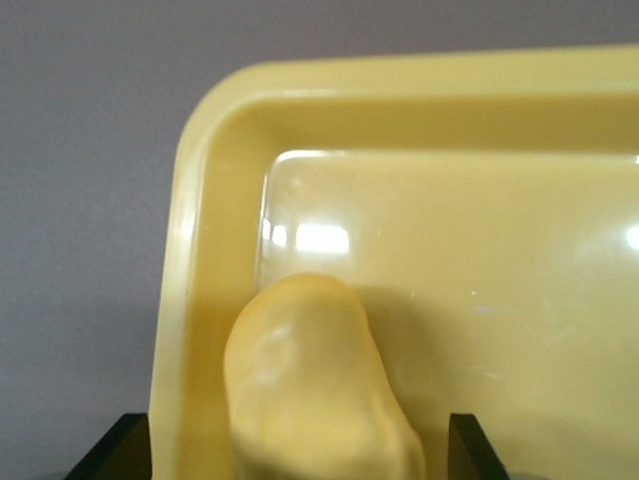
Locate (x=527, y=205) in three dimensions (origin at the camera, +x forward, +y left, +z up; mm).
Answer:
(183, -76, 13)

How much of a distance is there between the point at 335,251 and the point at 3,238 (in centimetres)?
19.1

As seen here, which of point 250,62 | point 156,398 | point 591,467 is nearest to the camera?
point 591,467

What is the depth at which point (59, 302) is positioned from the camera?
0.256 metres

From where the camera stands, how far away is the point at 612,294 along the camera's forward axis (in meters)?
0.170

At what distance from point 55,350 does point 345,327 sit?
16.4 centimetres

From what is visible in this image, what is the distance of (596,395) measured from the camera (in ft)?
0.551

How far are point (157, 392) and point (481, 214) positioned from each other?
0.475 feet

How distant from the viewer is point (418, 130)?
0.194m

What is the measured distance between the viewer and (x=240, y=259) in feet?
0.707

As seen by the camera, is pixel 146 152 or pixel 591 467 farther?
pixel 146 152

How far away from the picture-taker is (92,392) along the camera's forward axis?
9.52 inches

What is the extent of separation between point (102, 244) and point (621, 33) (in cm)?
23.5

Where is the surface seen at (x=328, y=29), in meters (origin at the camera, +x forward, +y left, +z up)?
(0.215, -0.004, 0.088)

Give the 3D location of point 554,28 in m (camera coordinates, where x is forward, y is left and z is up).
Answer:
(0.181, -0.085, 0.076)

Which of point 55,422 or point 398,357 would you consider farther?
point 55,422

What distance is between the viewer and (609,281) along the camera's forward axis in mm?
171

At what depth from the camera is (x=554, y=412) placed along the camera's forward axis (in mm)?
172

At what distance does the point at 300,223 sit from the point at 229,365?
6.8 cm

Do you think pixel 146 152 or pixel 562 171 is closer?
pixel 562 171

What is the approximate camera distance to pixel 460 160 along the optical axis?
19.4 cm

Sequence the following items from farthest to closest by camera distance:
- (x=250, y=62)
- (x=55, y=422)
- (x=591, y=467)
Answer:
(x=55, y=422)
(x=250, y=62)
(x=591, y=467)

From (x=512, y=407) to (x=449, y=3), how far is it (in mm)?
153
